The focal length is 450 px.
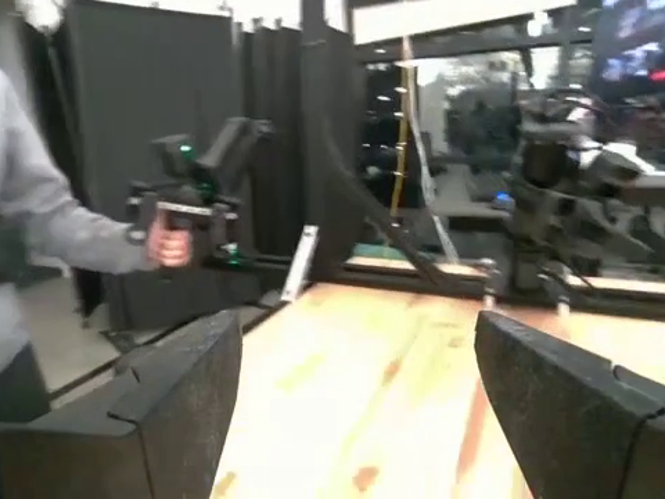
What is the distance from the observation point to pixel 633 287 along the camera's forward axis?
0.747m

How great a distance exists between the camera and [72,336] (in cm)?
257.3

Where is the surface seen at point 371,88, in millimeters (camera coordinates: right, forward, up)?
(318, 3658, 1308)

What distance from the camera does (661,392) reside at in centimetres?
6.7

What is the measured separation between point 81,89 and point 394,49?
2.411 m

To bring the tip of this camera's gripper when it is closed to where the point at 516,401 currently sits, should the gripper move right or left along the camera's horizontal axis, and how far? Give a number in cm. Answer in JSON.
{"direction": "right", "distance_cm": 2.8}

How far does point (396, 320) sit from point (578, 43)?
3.266 m

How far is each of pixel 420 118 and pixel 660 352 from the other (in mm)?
3305

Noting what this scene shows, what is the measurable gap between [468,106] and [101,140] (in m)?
2.610

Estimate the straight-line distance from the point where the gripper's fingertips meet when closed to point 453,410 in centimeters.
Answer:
39.1

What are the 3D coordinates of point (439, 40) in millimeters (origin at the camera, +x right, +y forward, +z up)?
(825, 3477, 1606)

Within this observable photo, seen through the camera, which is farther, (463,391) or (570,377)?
(463,391)

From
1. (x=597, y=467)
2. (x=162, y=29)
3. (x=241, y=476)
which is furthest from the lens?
(x=162, y=29)

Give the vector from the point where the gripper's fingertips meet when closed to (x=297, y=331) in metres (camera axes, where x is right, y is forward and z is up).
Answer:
(-0.059, 0.539, -0.100)

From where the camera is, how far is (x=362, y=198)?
820 mm

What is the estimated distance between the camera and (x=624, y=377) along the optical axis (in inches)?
2.85

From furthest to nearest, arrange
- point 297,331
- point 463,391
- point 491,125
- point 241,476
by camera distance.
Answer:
point 491,125 > point 297,331 > point 463,391 > point 241,476

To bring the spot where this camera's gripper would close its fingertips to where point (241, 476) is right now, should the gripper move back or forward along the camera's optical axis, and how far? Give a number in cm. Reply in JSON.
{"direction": "forward", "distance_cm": 26.3}

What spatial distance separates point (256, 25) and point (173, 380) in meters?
3.082

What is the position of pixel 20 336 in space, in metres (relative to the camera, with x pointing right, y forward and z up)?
(-0.548, 0.770, -0.152)

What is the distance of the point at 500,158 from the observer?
3455 millimetres

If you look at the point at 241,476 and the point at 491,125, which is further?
the point at 491,125

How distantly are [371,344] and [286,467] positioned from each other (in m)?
0.247

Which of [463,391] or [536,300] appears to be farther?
[536,300]

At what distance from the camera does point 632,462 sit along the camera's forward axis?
6.1 cm

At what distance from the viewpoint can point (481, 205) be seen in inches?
49.49

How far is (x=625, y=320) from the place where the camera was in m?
0.654
